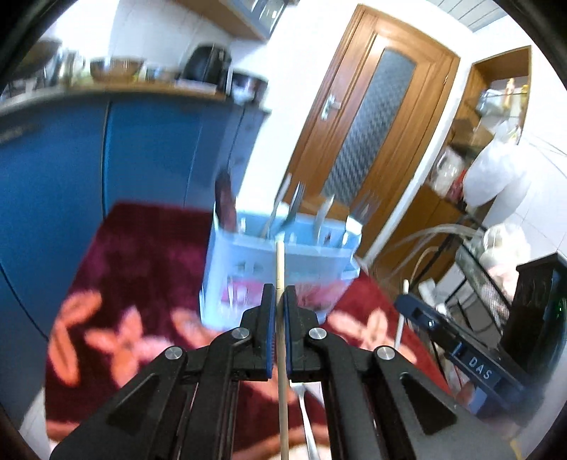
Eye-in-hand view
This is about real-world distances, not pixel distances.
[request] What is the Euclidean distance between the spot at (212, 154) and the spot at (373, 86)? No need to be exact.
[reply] 46 inches.
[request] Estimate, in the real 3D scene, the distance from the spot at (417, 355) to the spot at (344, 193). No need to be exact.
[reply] 55 inches.
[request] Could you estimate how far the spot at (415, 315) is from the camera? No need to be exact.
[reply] 6 inches.
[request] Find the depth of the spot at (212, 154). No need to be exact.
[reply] 40 inches.
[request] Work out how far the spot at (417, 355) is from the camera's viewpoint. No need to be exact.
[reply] 12 inches.
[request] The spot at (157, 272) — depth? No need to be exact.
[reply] 11 inches.
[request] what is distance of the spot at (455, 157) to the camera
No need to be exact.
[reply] 38 inches.
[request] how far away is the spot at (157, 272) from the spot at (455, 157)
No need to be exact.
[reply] 60 inches.
